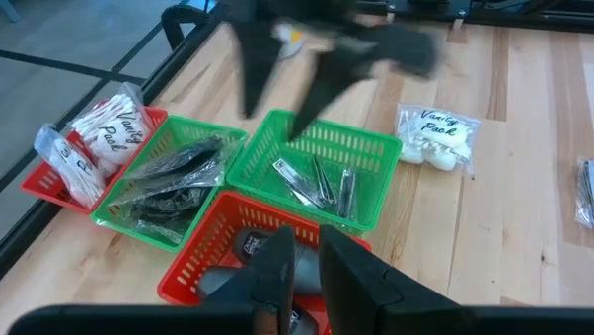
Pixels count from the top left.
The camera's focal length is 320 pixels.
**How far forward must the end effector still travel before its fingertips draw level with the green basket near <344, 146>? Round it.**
~0.26 m

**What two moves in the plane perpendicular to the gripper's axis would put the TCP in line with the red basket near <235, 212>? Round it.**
left 0.06 m / down 0.09 m

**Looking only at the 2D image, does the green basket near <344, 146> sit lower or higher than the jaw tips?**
higher

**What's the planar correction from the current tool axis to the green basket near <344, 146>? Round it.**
right 0.06 m / down 0.03 m

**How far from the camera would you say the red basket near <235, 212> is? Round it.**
~0.33 m

